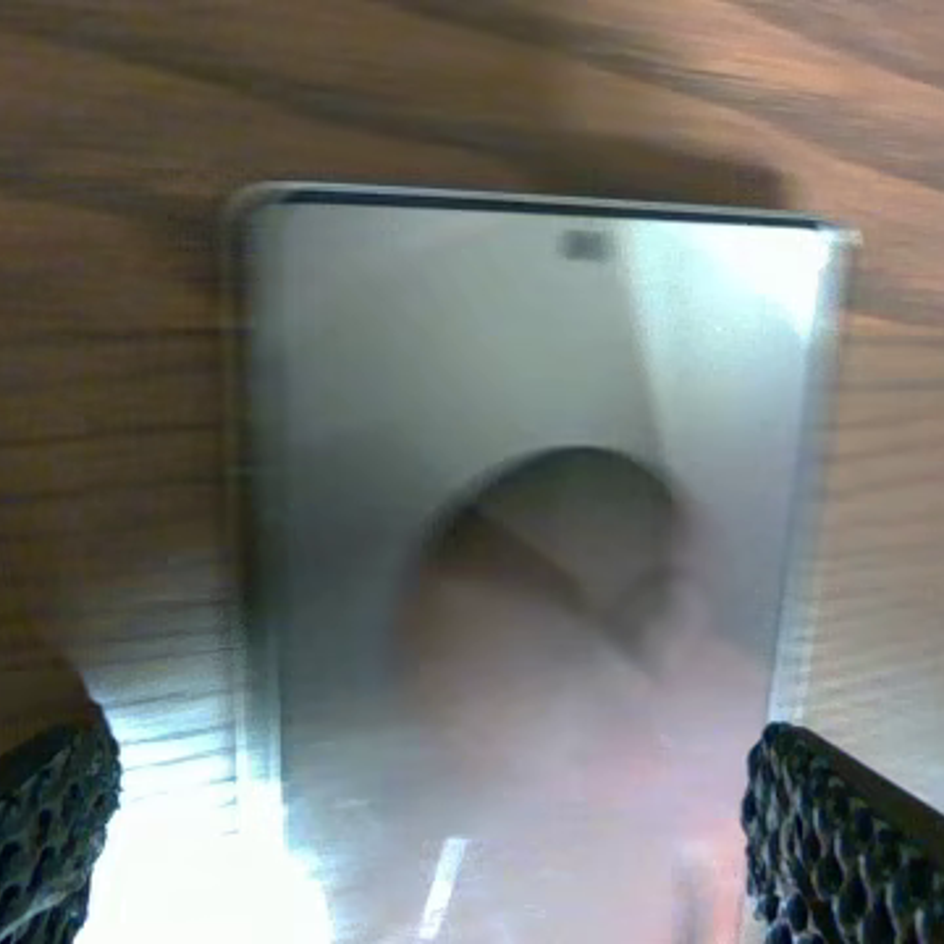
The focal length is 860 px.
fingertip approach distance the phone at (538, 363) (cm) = 3
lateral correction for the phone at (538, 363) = right
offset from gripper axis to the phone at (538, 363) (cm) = 1 right and 4 up
